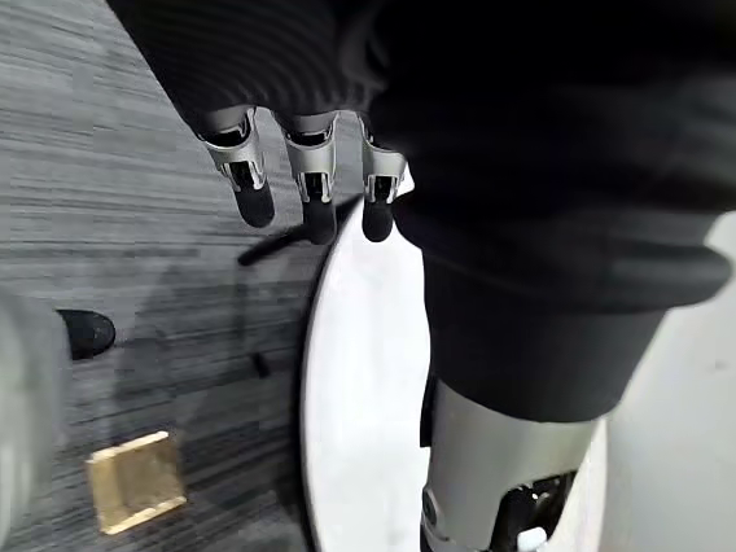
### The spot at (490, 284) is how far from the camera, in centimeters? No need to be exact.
around 5 centimeters

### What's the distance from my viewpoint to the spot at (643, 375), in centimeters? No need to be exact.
around 80 centimeters

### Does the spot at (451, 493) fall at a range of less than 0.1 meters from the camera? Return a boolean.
true

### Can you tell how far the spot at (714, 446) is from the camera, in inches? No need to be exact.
around 28 inches

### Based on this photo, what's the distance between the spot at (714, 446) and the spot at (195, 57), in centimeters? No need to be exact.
around 102 centimeters

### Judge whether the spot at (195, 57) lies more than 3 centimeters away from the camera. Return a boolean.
true

